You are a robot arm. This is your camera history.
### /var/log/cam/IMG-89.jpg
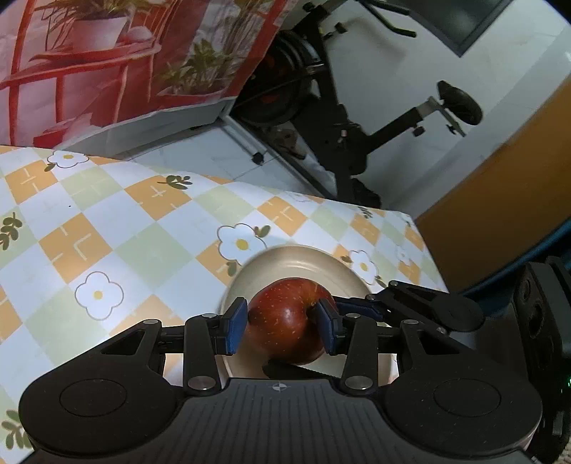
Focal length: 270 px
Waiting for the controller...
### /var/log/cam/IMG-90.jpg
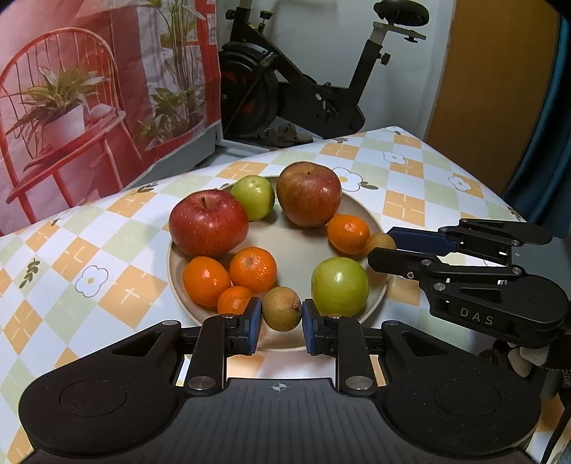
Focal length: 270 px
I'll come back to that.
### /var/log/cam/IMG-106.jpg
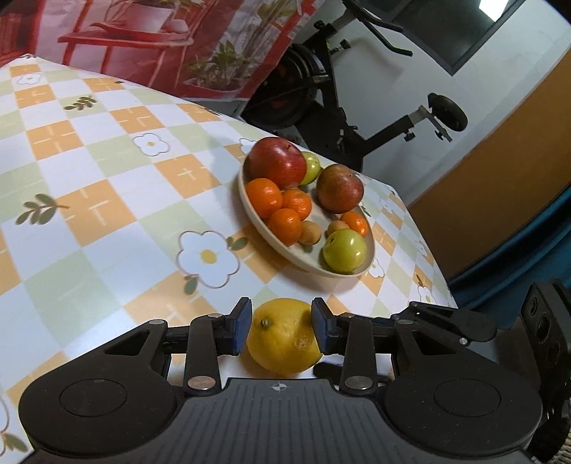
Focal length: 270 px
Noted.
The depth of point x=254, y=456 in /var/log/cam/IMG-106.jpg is 1.5 inches.
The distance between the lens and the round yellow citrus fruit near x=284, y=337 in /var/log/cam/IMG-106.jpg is 5.7 inches.
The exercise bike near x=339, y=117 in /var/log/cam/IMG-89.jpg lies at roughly 34.6 inches from the camera.
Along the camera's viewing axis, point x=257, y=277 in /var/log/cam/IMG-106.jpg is 9.3 inches out.
